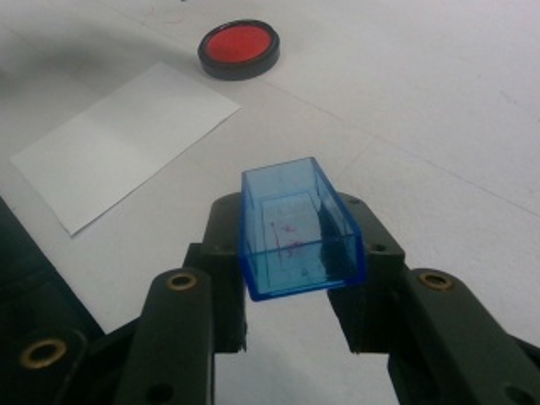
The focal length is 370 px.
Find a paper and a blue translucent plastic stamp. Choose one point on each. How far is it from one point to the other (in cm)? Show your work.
Paper: at (100, 156), depth: about 26.7 cm
Blue translucent plastic stamp: at (301, 255), depth: about 7.3 cm
Gap in the image plane: about 12.8 cm
Depth gap = 26.7 - 7.3 = 19.4 cm
Total distance = sqrt(gap in the image plane^2 + depth gap^2) = sqrt(12.8^2 + 19.4^2) = 23.2 cm
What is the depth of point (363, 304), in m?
0.076
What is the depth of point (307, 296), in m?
0.189
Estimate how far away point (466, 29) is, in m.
0.300
